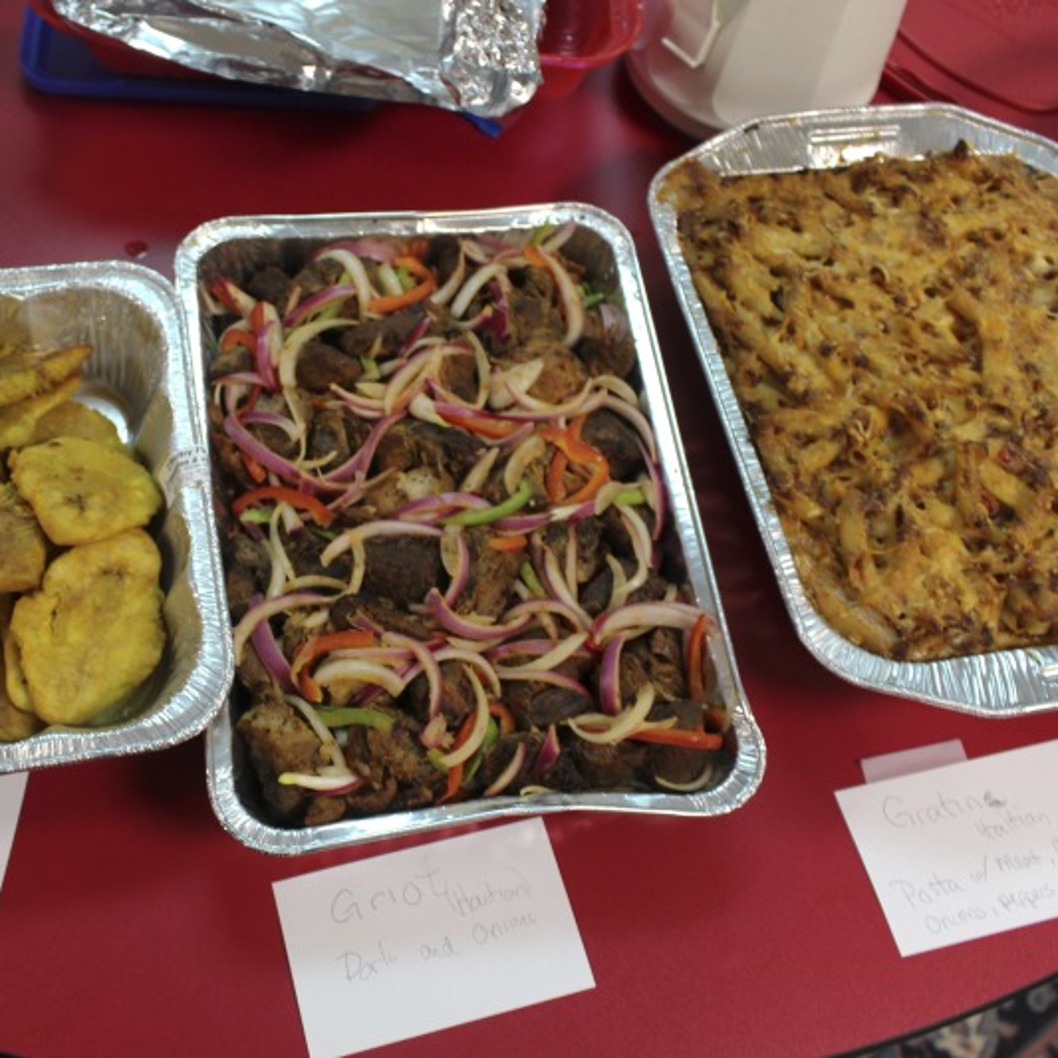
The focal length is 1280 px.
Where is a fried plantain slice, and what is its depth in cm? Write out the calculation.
Position in the image: (90, 628)
Edges: (44, 721), (141, 530)
Apparent size = √((141 - 44)² + (721 - 530)²) = 214 px
Real size ≈ 8.6 cm
Depth = focal length × real size / apparent size = 1280 × 8.6 / 214 = 51.4 cm
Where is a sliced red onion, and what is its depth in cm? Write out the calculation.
Position in the image: (644, 618)
Edges: (590, 628), (701, 610)
Apparent size = √((701 - 590)² + (628 - 610)²) = 112 px
Real size ≈ 5.0 cm
Depth = focal length × real size / apparent size = 1280 × 5.0 / 112 = 57.1 cm
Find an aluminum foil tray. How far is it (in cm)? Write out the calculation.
Position in the image: (689, 542)
Edges: (439, 215), (523, 810)
Apparent size = √((523 - 439)² + (810 - 215)²) = 601 px
Real size ≈ 28.2 cm
Depth = focal length × real size / apparent size = 1280 × 28.2 / 601 = 60.1 cm
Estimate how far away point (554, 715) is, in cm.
54.6
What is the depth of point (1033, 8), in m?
0.84
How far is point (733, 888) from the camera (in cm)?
56.6
